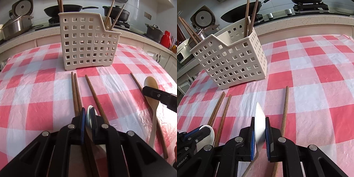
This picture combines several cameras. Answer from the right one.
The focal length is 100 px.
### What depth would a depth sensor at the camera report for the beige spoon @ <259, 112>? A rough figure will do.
109 millimetres

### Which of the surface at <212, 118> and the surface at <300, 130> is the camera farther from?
the surface at <212, 118>

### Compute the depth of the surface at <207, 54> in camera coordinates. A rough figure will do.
191 millimetres

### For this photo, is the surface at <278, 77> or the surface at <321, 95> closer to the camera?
the surface at <321, 95>

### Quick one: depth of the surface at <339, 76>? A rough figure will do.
169 millimetres

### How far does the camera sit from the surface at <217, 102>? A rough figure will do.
235 millimetres

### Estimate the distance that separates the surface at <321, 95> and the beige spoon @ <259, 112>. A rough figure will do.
116 millimetres

